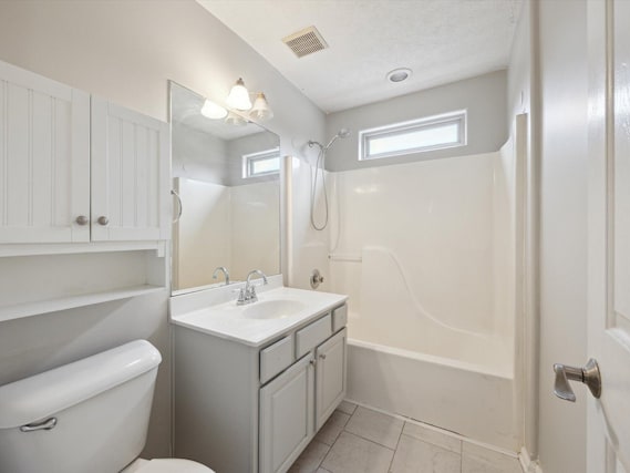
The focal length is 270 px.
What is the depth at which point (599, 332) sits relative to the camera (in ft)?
1.82

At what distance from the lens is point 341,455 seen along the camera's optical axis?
5.10ft

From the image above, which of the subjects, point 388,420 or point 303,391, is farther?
point 388,420

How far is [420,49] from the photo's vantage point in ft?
6.48

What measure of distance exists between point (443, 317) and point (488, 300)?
367 mm

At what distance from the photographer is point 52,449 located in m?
0.75

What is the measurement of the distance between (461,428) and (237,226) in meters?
1.87

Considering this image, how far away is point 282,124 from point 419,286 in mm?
1826

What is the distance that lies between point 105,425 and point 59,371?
0.24m

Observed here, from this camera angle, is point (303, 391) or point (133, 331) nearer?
point (133, 331)

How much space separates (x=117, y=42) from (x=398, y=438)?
254 cm

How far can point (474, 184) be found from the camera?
2334mm

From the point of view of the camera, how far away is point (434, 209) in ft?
8.14

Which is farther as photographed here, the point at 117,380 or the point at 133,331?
the point at 133,331

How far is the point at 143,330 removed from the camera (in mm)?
1233

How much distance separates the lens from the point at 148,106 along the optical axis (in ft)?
4.17

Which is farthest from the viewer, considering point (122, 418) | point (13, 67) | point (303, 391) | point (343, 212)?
point (343, 212)

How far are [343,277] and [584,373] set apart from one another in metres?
2.29

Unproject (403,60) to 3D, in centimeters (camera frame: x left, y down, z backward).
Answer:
(-65, -132, -209)

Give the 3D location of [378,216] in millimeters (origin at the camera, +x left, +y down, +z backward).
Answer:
(-600, -193, -2698)

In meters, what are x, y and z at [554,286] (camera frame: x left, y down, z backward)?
(-1.01, 0.21, -1.23)

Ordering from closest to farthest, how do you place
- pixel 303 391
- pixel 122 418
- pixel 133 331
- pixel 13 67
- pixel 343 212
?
1. pixel 13 67
2. pixel 122 418
3. pixel 133 331
4. pixel 303 391
5. pixel 343 212

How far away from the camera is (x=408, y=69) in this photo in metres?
2.22
